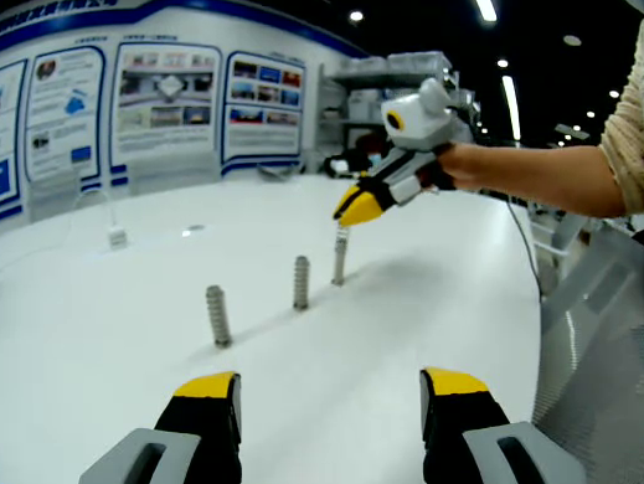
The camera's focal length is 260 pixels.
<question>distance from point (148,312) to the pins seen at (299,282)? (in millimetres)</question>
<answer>Around 173 millimetres</answer>
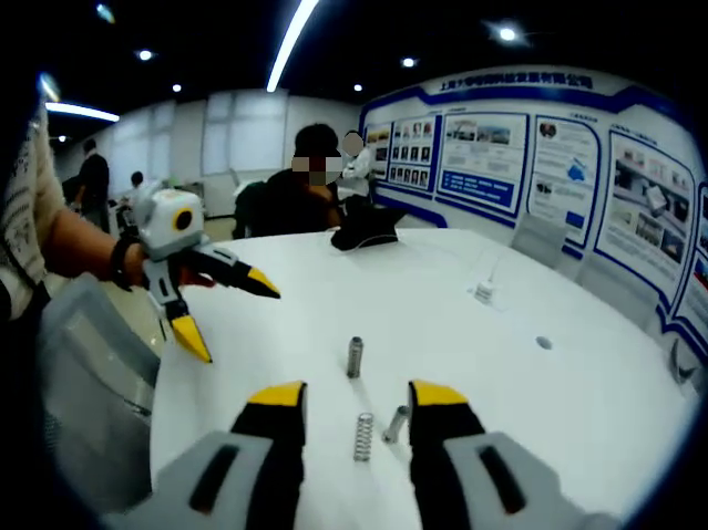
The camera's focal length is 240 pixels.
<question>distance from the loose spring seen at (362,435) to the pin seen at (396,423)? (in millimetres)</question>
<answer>Around 46 millimetres</answer>
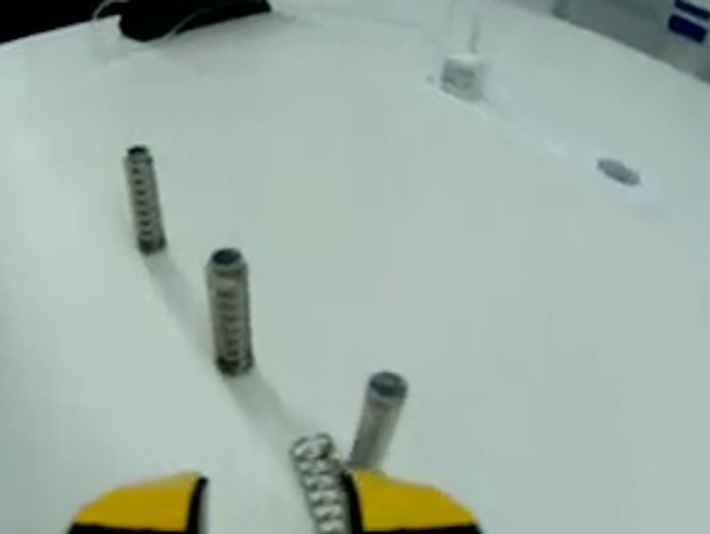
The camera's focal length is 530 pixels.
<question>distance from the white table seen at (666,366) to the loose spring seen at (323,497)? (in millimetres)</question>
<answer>Around 183 millimetres</answer>
